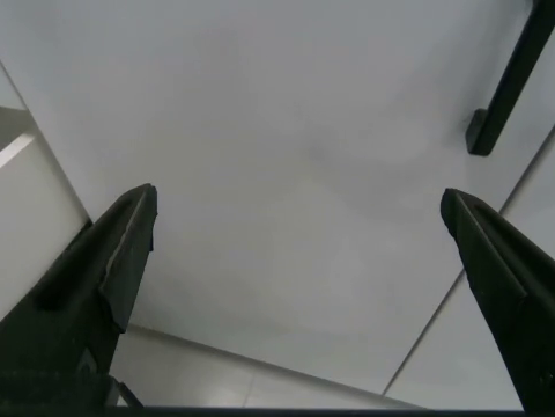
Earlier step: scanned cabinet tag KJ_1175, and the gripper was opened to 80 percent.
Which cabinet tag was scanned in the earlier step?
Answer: Tag KJ_1175
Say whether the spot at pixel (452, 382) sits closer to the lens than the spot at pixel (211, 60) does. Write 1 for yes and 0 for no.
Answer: 0
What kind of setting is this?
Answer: It looks like an indoor spot right by white cabinets, with a pale floor below.
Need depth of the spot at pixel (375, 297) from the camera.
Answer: 38.1 cm
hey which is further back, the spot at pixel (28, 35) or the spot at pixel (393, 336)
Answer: the spot at pixel (393, 336)
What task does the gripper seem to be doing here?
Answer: It may be about to open or close a piece of furniture, though it isn't holding anything.
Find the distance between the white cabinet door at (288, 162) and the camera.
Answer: 29.0 cm
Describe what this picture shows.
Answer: Two dark gripper fingers are spread in front of a plain white panel that looks like a cabinet door, with a black bar handle at the upper right.
